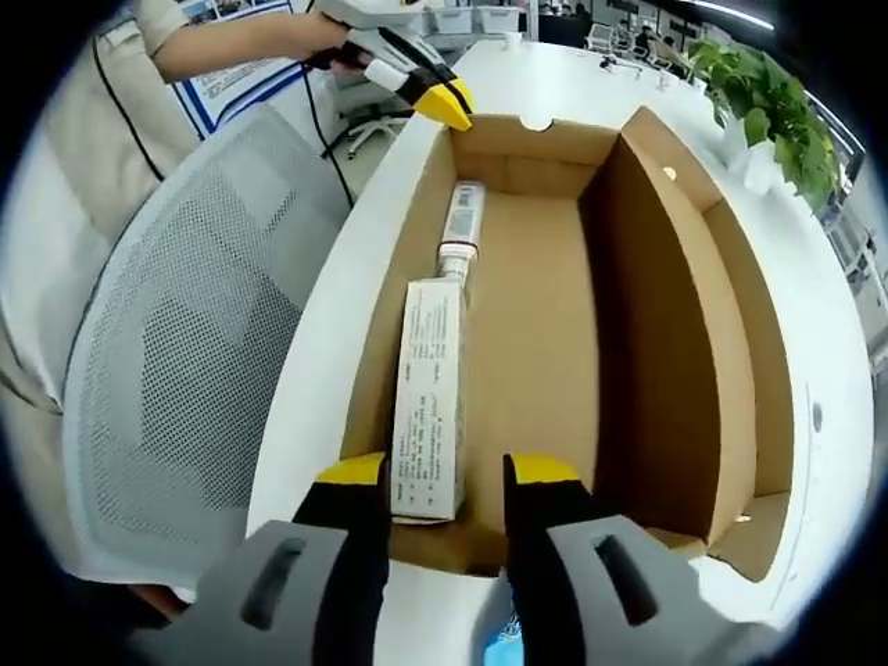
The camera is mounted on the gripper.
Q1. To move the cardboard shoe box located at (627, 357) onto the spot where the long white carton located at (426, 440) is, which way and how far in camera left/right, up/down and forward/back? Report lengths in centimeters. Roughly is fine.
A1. left: 13, down: 3, back: 5

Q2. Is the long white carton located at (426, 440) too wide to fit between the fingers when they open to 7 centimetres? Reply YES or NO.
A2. NO

